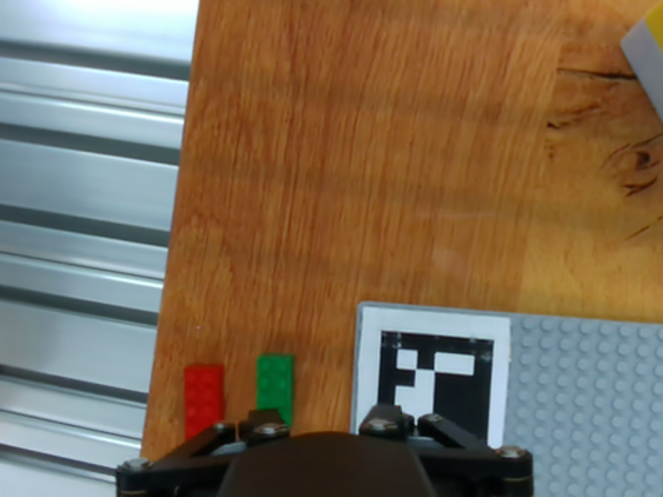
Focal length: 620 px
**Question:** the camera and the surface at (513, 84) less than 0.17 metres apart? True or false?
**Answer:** False.

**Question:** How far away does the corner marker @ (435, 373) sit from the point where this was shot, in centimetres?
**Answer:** About 28.0 centimetres.

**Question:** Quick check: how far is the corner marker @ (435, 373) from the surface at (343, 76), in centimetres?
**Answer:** About 14.1 centimetres.

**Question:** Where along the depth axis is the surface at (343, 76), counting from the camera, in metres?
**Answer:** About 0.284 metres.

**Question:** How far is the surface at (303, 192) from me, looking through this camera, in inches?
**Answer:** About 11.4 inches.

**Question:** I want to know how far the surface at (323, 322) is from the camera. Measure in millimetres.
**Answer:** About 290 millimetres.

